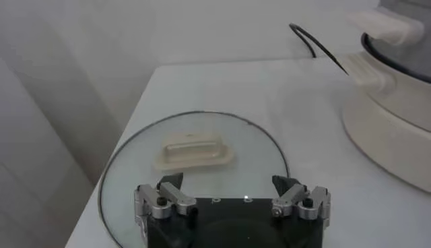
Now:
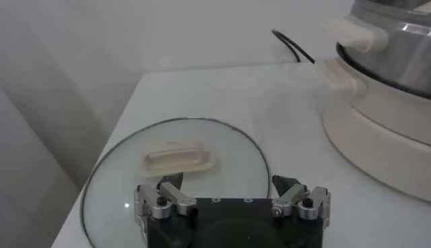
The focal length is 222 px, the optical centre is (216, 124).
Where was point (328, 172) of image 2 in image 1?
[349, 169]
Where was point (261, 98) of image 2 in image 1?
[277, 93]
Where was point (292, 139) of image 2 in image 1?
[310, 135]
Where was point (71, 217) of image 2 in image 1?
[90, 206]
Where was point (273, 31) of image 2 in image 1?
[290, 25]
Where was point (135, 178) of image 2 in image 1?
[152, 170]
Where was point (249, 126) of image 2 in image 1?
[265, 121]
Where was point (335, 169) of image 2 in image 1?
[356, 167]
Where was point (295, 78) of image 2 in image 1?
[311, 74]
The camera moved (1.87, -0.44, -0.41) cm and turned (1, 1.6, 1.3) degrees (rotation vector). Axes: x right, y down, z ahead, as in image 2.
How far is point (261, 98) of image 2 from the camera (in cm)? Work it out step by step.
In image 1: (277, 93)
Lens distortion: small
Without the rotation = (277, 93) rotated by (-1, -1.6, -1.3) degrees = (270, 96)
Shift in x = 270 - 261 = 9 px, too small to triangulate
Depth ≈ 51.0 cm
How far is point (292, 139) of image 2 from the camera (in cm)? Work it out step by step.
In image 1: (310, 135)
Lens distortion: small
Without the rotation = (310, 135) rotated by (-1, -1.6, -1.3) degrees = (303, 137)
Shift in x = 303 - 292 = 11 px
Pixels from centre = 303 - 216 = 87 px
Depth = (focal length · move right - pixels from centre · move ahead) / shift = (222 · 1.87 - 87 · (-0.41)) / 11 = (415.14 - (-35.67)) / 11 = 450.81 / 11 = 41.0 cm
